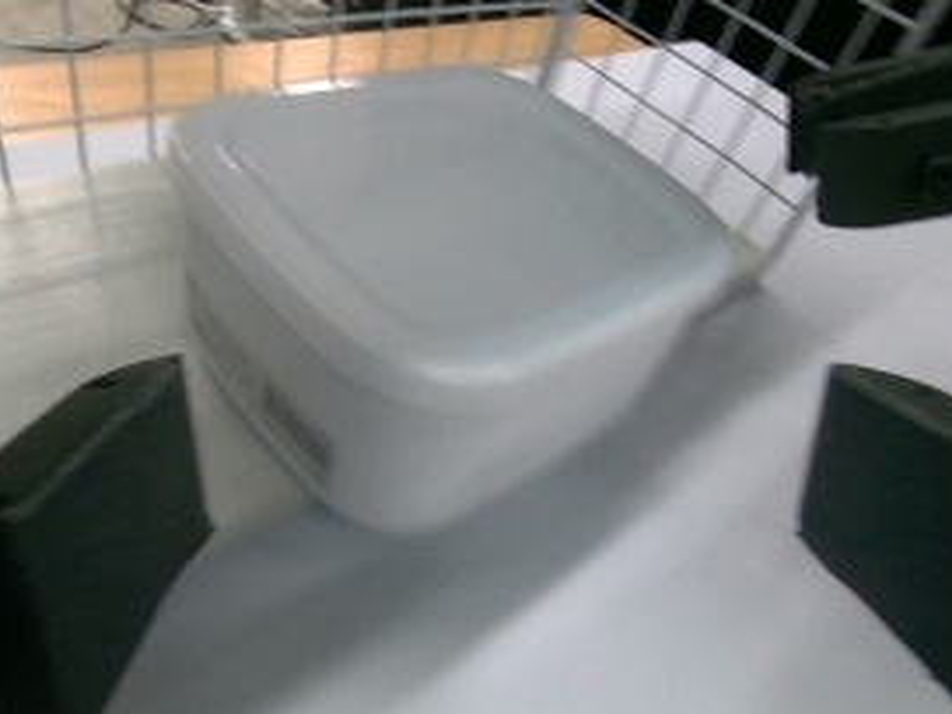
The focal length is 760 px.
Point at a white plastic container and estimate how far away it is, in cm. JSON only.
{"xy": [460, 267], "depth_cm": 16.5}
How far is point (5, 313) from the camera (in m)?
0.211
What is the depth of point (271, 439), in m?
0.188
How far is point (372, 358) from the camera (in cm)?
14.1
